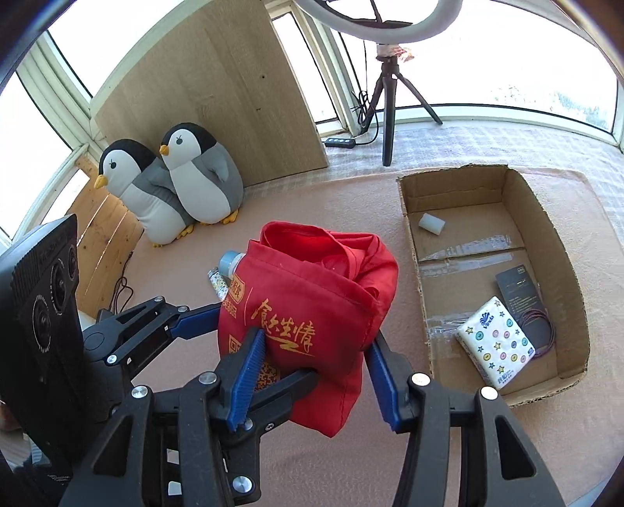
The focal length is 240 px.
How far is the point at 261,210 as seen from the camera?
16.81 inches

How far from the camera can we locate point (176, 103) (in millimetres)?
343

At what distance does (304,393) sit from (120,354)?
96mm

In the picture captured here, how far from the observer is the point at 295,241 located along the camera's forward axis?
4.87 inches

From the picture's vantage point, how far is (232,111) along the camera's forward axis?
358mm

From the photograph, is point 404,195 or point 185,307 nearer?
point 185,307

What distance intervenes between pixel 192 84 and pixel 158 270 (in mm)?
412

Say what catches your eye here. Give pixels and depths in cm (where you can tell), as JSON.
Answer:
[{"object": "tissue pack", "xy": [495, 343], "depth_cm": 16.0}, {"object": "small white cylinder", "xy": [432, 224], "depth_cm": 26.8}, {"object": "open cardboard box", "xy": [546, 218]}, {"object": "black card", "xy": [523, 300]}, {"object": "wooden board", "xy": [218, 90], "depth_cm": 32.3}]

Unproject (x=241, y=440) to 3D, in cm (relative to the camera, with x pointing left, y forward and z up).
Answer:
(2.6, 6.7, -6.0)

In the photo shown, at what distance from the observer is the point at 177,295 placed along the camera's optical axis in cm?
40.3

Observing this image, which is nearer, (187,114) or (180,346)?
(180,346)

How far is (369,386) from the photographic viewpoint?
0.221 metres

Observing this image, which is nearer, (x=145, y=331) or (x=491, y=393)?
(x=491, y=393)

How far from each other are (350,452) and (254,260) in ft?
0.693

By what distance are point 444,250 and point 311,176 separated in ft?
0.932

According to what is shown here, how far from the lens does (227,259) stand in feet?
1.151

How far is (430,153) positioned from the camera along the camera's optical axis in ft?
1.165

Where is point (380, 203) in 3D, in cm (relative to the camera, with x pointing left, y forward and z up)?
(-9.9, 33.4, 9.8)
